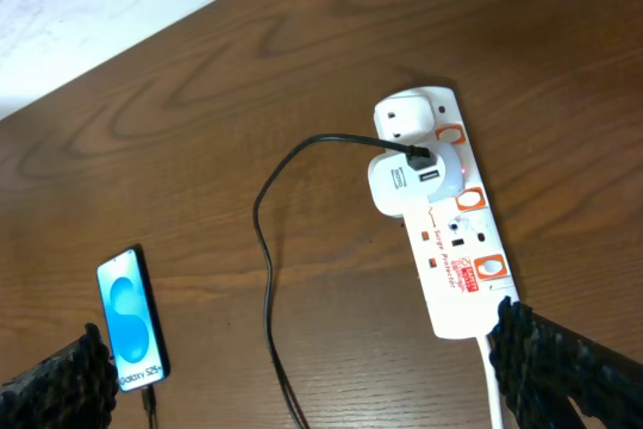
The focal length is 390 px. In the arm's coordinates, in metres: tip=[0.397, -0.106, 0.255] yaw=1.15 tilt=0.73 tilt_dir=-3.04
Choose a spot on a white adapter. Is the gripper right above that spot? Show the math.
White adapter: pixel (403, 185)
Spot straight below the gripper: (415, 305)
Error right in the image ≈ 0.003 m
Error up in the image ≈ 0.091 m
Image right, in the arm's axes = (cos(yaw), sin(yaw)) = (cos(1.15), sin(1.15)) = (0.408, 0.913)
Image up, in the arm's axes = (-sin(yaw), cos(yaw)) = (-0.913, 0.408)
Move = error right * image right + error up * image up = 0.003 * (0.408, 0.913) + 0.091 * (-0.913, 0.408) = (-0.082, 0.040) m
Target = tip + move = (0.397, -0.106) + (-0.082, 0.040) = (0.315, -0.066) m
Distance to move = sqrt((-0.082)^2 + 0.040^2) = 0.091 m
Lined up (within 0.02 m)? 0.091 >= 0.02, so no
